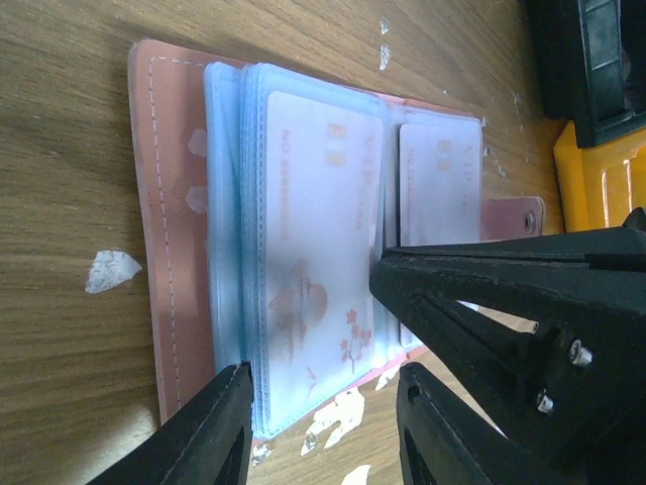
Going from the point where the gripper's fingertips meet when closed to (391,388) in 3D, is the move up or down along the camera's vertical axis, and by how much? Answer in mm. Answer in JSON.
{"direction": "down", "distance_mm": 25}

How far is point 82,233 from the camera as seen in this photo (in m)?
0.08

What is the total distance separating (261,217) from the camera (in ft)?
0.32

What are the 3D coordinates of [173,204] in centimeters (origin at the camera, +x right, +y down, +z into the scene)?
(-3.4, -1.0, 9.0)

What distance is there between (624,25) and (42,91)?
15.77 inches

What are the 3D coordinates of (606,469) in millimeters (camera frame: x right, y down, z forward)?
(75, 58, 103)

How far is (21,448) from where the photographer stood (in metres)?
0.08

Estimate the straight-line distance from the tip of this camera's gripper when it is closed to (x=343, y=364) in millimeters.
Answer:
32

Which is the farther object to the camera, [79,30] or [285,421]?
[285,421]

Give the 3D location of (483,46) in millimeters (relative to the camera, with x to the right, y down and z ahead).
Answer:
(81, -100, 196)

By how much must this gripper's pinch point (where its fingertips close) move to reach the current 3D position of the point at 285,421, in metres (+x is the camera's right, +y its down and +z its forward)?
(-0.011, 0.013, 0.012)

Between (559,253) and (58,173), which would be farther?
(559,253)

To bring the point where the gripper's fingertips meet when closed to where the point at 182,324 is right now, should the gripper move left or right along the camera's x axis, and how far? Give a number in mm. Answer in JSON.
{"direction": "left", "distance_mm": 34}

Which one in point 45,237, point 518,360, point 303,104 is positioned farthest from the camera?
point 518,360

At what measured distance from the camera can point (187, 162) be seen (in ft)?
0.30

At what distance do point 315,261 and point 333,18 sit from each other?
0.256 feet

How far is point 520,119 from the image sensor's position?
23.5cm

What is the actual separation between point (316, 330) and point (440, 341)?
4.3cm

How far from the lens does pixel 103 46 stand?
0.08 m

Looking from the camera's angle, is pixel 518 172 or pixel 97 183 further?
pixel 518 172

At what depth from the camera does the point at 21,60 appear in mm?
73

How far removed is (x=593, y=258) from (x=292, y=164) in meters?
0.09

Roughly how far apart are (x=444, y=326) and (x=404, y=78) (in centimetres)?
9.5

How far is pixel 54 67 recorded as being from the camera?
0.08 meters

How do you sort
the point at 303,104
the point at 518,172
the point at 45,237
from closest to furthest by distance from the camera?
the point at 45,237, the point at 303,104, the point at 518,172

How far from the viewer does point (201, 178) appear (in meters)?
0.09

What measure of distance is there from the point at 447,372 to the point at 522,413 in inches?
3.21
